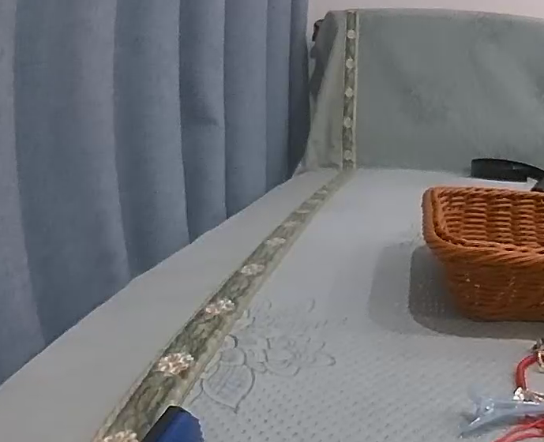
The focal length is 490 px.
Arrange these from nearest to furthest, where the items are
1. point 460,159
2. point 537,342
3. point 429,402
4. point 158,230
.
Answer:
point 429,402, point 537,342, point 158,230, point 460,159

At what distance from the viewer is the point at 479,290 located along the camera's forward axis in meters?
0.29

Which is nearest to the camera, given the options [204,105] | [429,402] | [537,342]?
[429,402]

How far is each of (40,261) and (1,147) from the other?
0.14m

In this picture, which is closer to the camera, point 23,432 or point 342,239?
point 23,432

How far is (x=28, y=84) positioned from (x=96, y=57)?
0.289ft

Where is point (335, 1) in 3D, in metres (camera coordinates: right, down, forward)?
(0.161, -0.674, 1.375)

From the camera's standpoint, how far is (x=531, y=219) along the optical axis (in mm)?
416

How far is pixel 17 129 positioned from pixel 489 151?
1064mm

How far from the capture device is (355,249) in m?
0.49

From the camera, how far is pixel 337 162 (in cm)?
124.4

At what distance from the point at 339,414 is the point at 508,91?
1147 mm

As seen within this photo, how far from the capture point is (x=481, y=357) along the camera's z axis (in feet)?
0.88

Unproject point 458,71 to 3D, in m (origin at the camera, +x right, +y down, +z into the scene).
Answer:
(0.466, -0.403, 1.165)

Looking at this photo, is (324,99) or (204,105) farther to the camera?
(324,99)

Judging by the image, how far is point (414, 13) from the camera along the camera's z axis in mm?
1206

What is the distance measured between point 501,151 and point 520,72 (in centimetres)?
23.1

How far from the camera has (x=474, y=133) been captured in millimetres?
1150

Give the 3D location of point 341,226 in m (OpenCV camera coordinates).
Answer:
(0.085, 0.007, 0.594)

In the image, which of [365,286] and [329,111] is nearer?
[365,286]

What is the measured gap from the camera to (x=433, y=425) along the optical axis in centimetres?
21.3

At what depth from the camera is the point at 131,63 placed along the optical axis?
2.111 feet

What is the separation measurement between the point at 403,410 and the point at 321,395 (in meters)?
0.05
